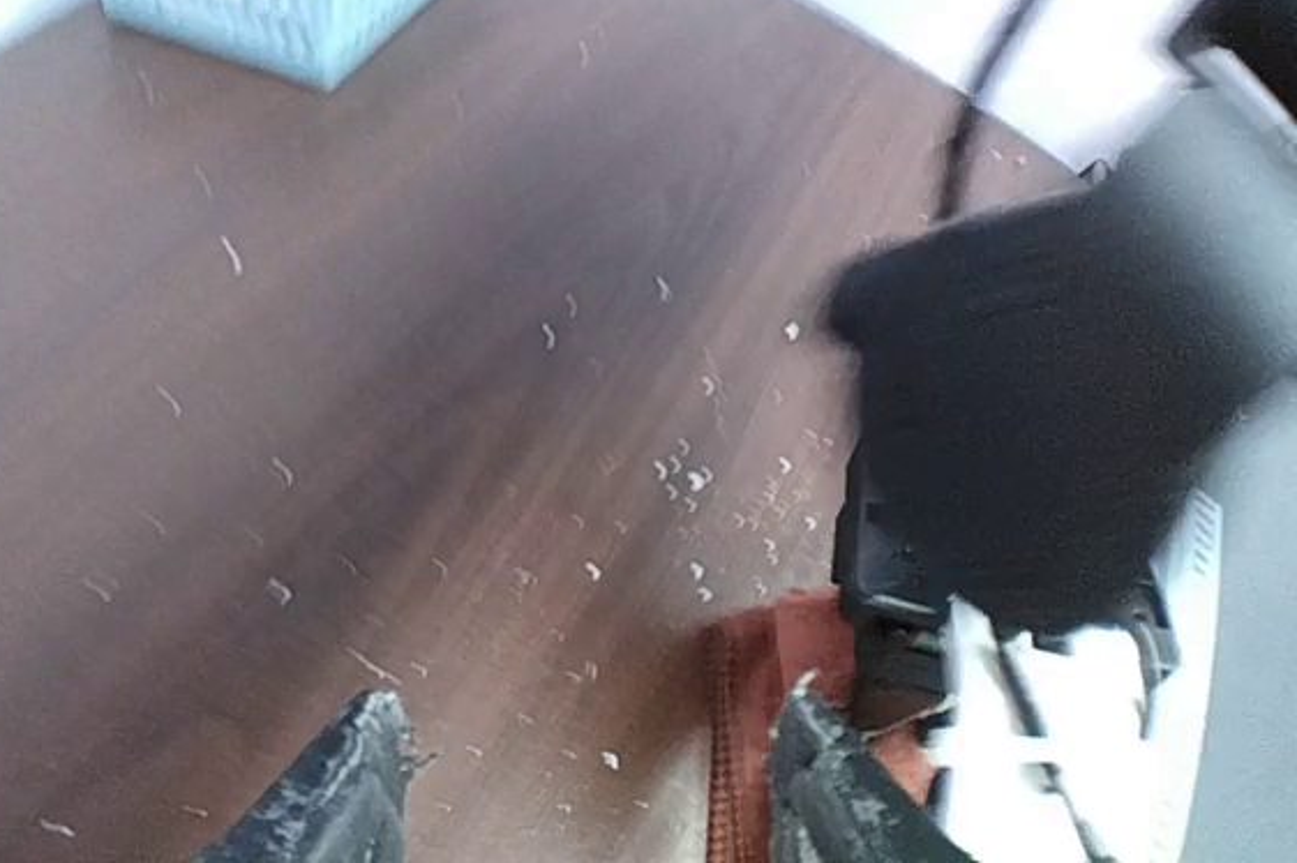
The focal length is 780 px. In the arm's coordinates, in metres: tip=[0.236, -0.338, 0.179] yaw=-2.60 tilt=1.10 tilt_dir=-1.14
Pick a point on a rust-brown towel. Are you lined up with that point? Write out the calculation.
Rust-brown towel: at (767, 644)
Spot straight below the gripper: (470, 801)
Error right in the image ≈ 0.104 m
Error up in the image ≈ 0.058 m
Image right, in the arm's axes = (cos(yaw), sin(yaw)) = (cos(-2.60), sin(-2.60)) = (-0.857, -0.516)
Image up, in the arm's axes = (-sin(yaw), cos(yaw)) = (0.516, -0.857)
Move = error right × image right + error up × image up = 0.104 × (-0.857, -0.516) + 0.058 × (0.516, -0.857) = (-0.059, -0.103) m
Goal = tip + move = (0.236, -0.338) + (-0.059, -0.103) = (0.177, -0.441) m
Length of the move = √((-0.059)² + (-0.103)²) = 0.119 m
Lined up (within 0.02 m)? 0.119 ≥ 0.02, so no
